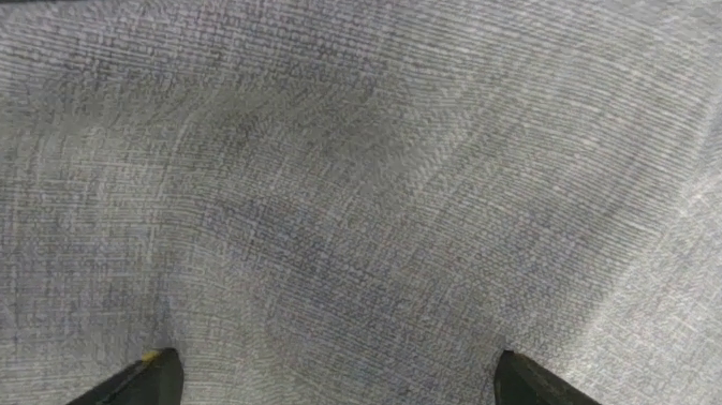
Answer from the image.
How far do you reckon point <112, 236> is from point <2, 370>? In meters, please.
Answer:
0.035 meters
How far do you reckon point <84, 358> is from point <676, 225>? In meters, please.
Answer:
0.161 meters
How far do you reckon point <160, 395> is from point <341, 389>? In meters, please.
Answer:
0.047 meters
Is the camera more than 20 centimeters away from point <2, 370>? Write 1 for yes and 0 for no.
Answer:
0
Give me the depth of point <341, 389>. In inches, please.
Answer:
6.3 inches
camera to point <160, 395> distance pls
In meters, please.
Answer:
0.127 meters
